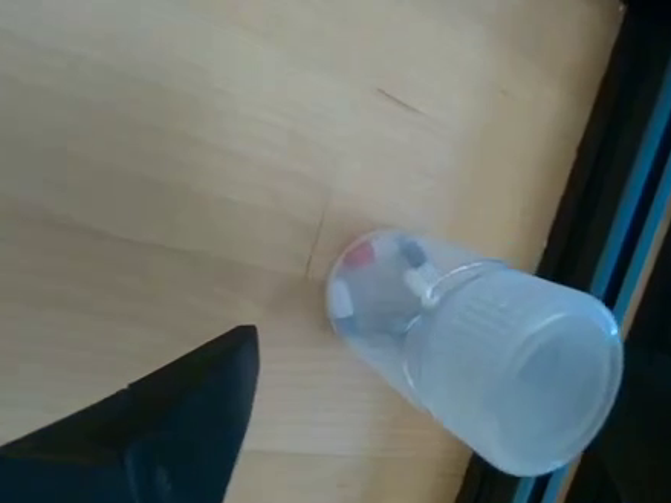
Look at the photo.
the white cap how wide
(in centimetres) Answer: 3.5 centimeters.
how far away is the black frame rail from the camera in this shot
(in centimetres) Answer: 13.9 centimeters.
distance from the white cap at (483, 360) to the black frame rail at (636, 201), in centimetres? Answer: 8.7 centimeters.
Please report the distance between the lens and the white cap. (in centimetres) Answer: 8.3 centimeters.
